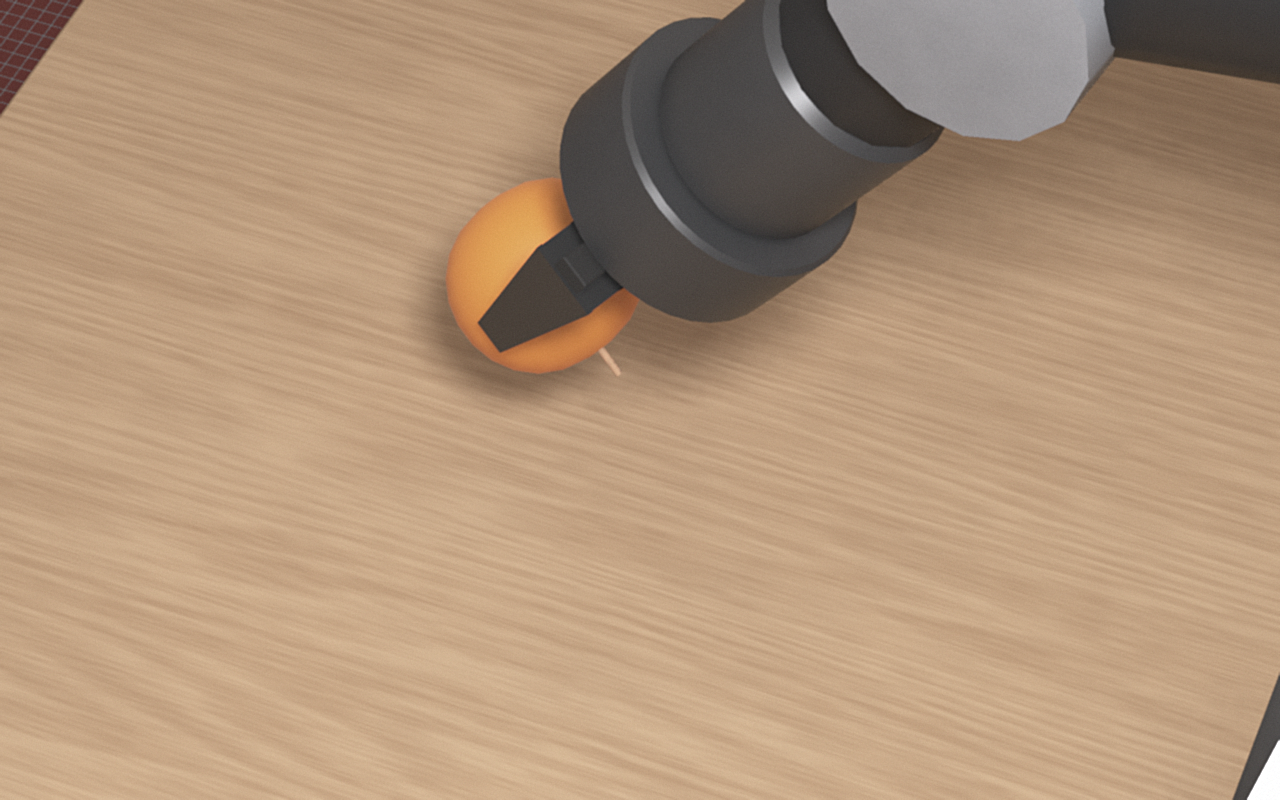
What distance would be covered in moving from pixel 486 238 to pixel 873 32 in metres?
0.194

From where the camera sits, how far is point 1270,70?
2.111 ft

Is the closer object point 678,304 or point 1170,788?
point 678,304

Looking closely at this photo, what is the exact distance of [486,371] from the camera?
96.6 centimetres

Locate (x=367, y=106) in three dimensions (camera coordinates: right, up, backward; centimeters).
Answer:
(-10.2, 11.0, -104.5)

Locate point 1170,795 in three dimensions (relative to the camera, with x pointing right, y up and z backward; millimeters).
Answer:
(165, -123, -866)

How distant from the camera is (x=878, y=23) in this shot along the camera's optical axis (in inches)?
27.35

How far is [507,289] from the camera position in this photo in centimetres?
82.7

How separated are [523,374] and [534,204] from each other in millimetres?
122

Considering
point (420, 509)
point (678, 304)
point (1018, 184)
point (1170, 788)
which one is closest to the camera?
point (678, 304)

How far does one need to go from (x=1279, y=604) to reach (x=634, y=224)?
10.83 inches

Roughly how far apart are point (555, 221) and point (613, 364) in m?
0.054

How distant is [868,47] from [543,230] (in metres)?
0.175

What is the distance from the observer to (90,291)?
3.228ft

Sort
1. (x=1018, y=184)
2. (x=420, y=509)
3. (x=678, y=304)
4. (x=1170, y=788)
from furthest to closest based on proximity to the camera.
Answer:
(x=1018, y=184)
(x=420, y=509)
(x=1170, y=788)
(x=678, y=304)

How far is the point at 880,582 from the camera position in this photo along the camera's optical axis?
35.99 inches

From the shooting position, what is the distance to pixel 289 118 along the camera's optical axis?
104.0 centimetres

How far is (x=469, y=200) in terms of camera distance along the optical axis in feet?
3.334

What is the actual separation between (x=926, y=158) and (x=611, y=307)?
22.0cm

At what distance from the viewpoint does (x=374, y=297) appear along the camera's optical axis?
98.6 centimetres

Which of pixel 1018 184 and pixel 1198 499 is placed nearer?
pixel 1198 499

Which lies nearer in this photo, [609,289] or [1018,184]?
[609,289]

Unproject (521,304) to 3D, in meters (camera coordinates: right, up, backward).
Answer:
(-0.035, 0.028, -0.826)
